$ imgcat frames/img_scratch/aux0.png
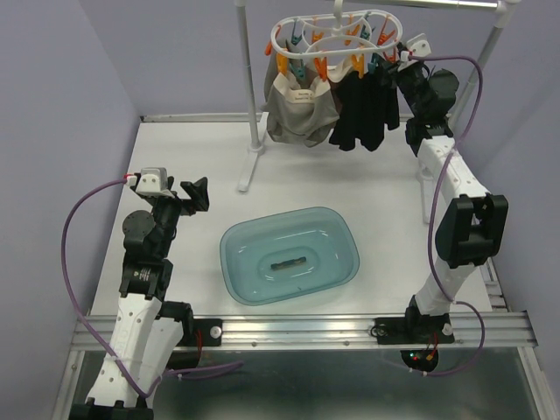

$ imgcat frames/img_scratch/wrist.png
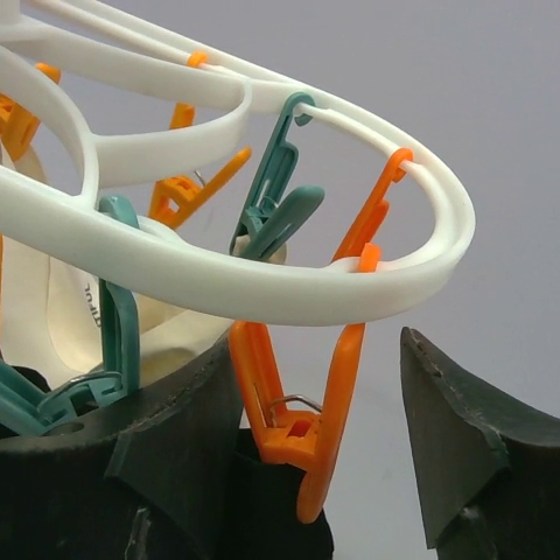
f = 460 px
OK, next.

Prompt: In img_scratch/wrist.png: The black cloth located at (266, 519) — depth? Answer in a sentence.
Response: The black cloth located at (266, 519) sits about 12.5 cm away.

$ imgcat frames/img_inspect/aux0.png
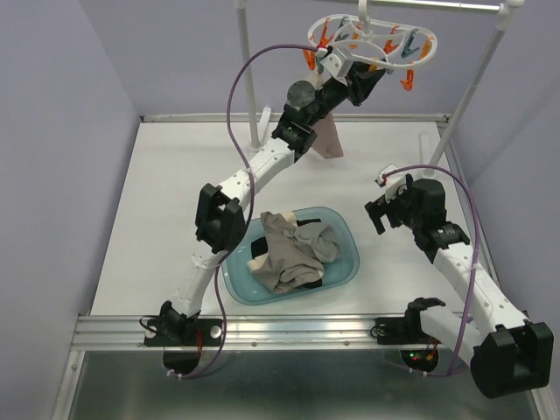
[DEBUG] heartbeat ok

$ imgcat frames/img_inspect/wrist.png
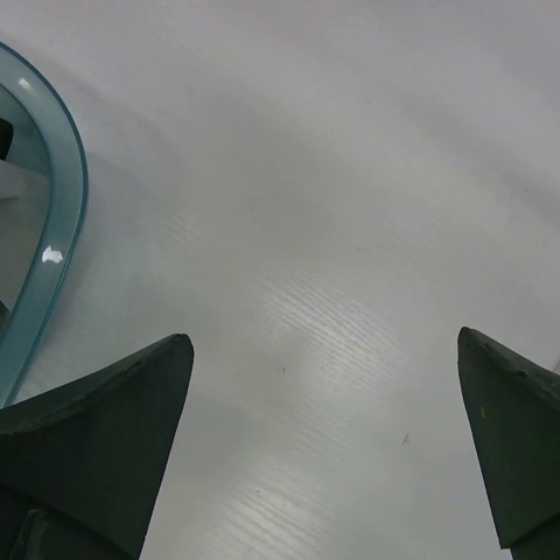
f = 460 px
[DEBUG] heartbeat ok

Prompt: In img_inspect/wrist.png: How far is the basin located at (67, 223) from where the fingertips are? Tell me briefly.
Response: Close to 12.2 cm.

